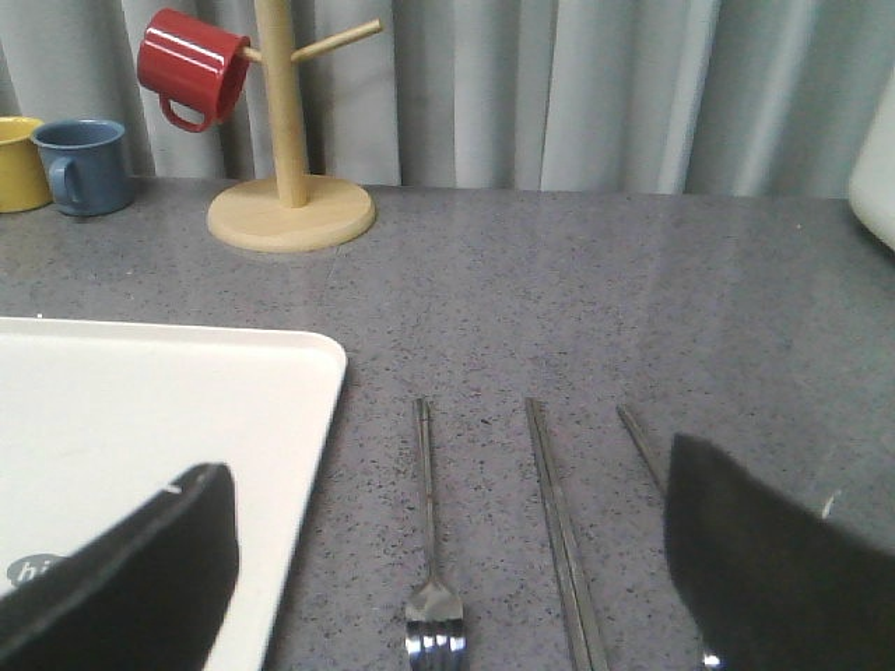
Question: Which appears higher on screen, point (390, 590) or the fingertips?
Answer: In the shot, the fingertips appear higher than point (390, 590).

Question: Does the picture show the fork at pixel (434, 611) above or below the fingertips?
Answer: The fork at pixel (434, 611) appears below the fingertips in the picture.

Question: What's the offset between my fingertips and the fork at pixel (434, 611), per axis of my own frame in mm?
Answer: Your fingertips get to the fork at pixel (434, 611) if you move the hand 8 mm left, 150 mm down and 136 mm forward.

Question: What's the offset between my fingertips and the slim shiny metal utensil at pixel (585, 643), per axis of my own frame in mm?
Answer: Your fingertips get to the slim shiny metal utensil at pixel (585, 643) if you move the hand 55 mm right, 157 mm down and 126 mm forward.

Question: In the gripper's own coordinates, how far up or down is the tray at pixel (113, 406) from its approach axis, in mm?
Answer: The up/down offset of the tray at pixel (113, 406) from the tool axis, in the gripper's own frame, is 118 mm down.

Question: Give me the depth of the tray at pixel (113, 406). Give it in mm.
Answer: The distance from the camera to the tray is 403 mm.

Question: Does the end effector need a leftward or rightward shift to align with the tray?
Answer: Relative to my fingers, the tray is on my left.

